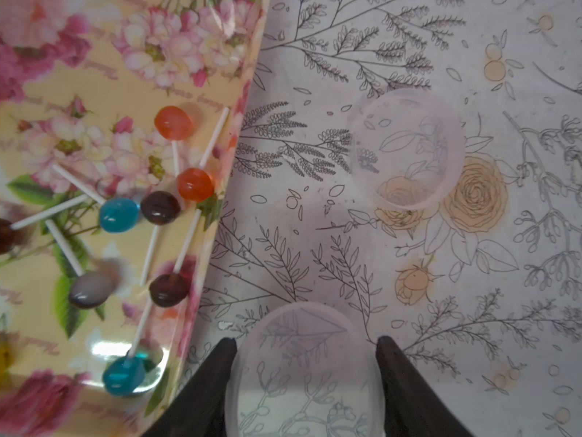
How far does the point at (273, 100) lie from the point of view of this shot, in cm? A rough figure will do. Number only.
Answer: 12
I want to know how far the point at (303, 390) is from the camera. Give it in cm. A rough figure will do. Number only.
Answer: 12
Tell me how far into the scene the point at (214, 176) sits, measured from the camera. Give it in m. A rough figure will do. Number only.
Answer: 0.11
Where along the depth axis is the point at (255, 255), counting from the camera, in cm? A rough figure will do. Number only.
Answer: 12
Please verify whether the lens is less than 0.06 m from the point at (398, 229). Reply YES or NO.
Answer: NO
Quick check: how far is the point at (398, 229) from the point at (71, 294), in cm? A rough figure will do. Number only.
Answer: 15
